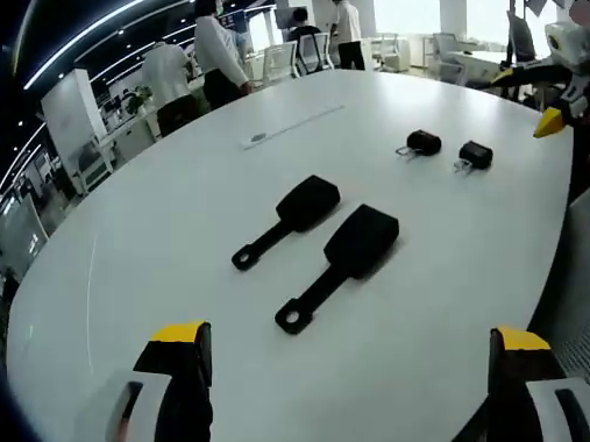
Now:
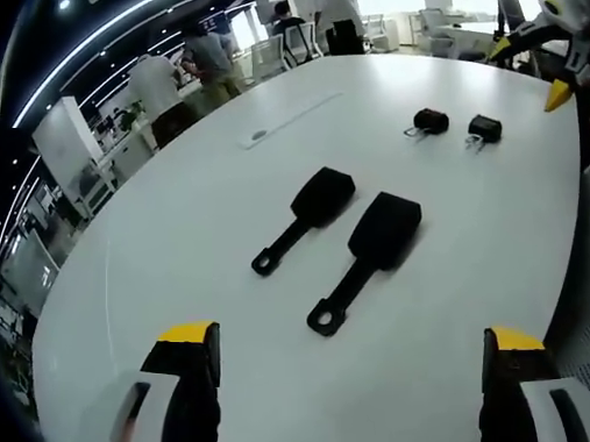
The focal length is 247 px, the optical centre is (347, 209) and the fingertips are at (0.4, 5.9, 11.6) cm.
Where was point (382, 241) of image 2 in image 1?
[357, 250]
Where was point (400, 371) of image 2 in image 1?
[361, 377]
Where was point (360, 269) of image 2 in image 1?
[332, 275]
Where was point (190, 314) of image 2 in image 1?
[170, 305]
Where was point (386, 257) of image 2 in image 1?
[360, 266]
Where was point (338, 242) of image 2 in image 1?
[315, 247]
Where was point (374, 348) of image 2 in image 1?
[337, 351]
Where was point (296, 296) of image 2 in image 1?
[268, 293]
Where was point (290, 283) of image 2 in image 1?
[265, 280]
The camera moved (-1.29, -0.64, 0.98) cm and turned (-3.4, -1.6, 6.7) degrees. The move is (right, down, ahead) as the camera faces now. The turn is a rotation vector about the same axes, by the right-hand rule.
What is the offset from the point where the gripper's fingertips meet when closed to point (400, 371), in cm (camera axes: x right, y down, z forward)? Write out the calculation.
Match in image 1: (361, 377)
Lens distortion: significant, but it mostly cancels in the depth
Corrected for the turn = (361, 377) rotated by (3.4, 1.6, -6.7) degrees = (385, 354)
Disparity in y = 354 - 371 = -17 px
Pixels from centre = 354 - 209 = 145 px
Depth = (focal length * move down - pixels from centre * move ahead) / disparity = (247 * (-0.64) - 145 * 0.98) / (-17) = (-158.08 - 142.1) / (-17) = -300.18 / (-17) = 17.7 cm
Right of the camera ≈ 4.6 cm
Down from the camera ≈ 14.1 cm
From the fingertips = (right, down, depth) - fingertips = (4.6, 14.1, 17.7) - (0.4, 5.9, 11.6) = (4.2, 8.2, 6.1) cm
If I closed now, would that point be between the fingertips? no
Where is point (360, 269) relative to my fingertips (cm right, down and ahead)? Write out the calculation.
Match in image 1: (332, 275)
Lens distortion: small
Corrected for the turn = (332, 275) rotated by (3.4, 1.6, -6.7) degrees = (346, 260)
Disparity in x = 346 - 360 = -14 px
Pixels from centre = 346 - 347 = -1 px
Depth = (focal length * move right - pixels from centre * move ahead) / disparity = (247 * (-1.29) - (-1) * 0.98) / (-14) = (-318.63 - (-0.98)) / (-14) = -317.65 / (-14) = 22.7 cm
Right of the camera ≈ 1.2 cm
Down from the camera ≈ 5.7 cm
From the fingertips = (right, down, depth) - fingertips = (1.2, 5.7, 22.7) - (0.4, 5.9, 11.6) = (0.8, -0.2, 11.1) cm
If I closed now, would that point be between the fingertips? no
